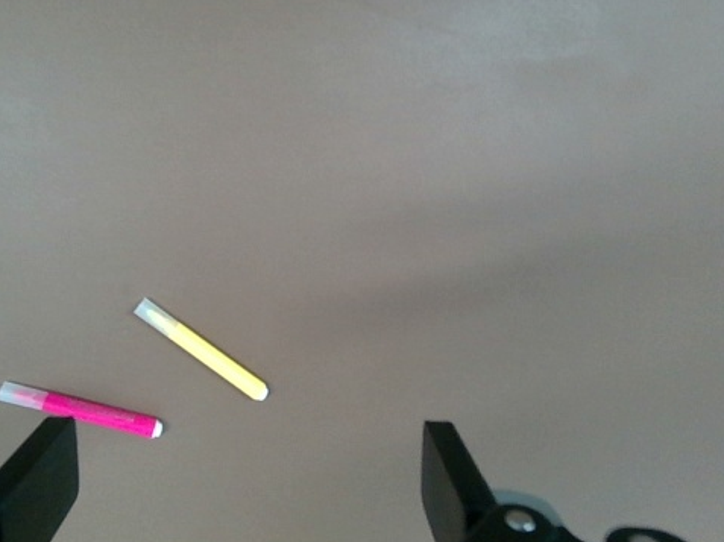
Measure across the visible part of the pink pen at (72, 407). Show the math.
True span ≈ 13.3 cm
Edge pixels: (0, 390), (162, 430)
Span in pixels = sqrt((162 - 0)^2 + (430 - 390)^2) = 167 px
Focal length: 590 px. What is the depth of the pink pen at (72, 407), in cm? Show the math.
Depth = focal length * true span / span in pixels = 590 * 13.3 / 167 = 47.0 cm
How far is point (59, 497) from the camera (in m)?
0.140
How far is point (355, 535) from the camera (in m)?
0.527
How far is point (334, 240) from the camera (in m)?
0.499
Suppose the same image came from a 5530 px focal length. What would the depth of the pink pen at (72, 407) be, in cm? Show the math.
Depth = focal length * true span / span in pixels = 5530 * 13.3 / 167 = 440.4 cm
